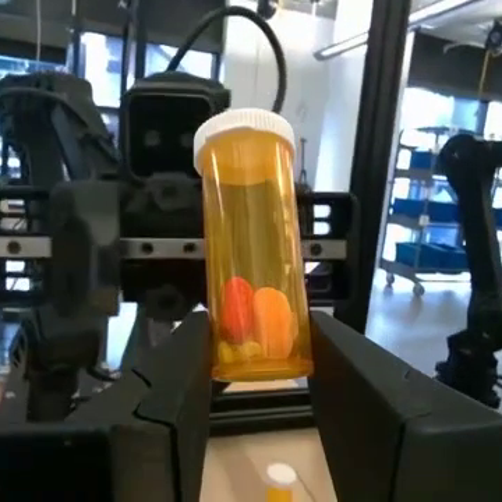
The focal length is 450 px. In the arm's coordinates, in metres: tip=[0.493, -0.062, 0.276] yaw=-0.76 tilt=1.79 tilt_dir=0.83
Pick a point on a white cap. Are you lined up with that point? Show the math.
White cap: pixel (257, 119)
Spot straight below the gripper: (255, 334)
Gap right in the picture ≈ -0.003 m
Gap up in the picture ≈ 0.011 m
Picture right, in the arm's axes = (cos(yaw), sin(yaw)) = (cos(-0.76), sin(-0.76)) = (0.725, -0.689)
Picture up, in the arm's axes = (-sin(yaw), cos(yaw)) = (0.689, 0.725)
Move = gap right × picture right + gap up × picture up = -0.003 × (0.725, -0.689) + 0.011 × (0.689, 0.725) = (0.005, 0.010) m
Goal = tip + move = (0.493, -0.062) + (0.005, 0.010) = (0.498, -0.052) m
Length of the move = √(0.005² + 0.010²) = 0.011 m
Lined up (within 0.02 m)? 0.011 < 0.02, so yes
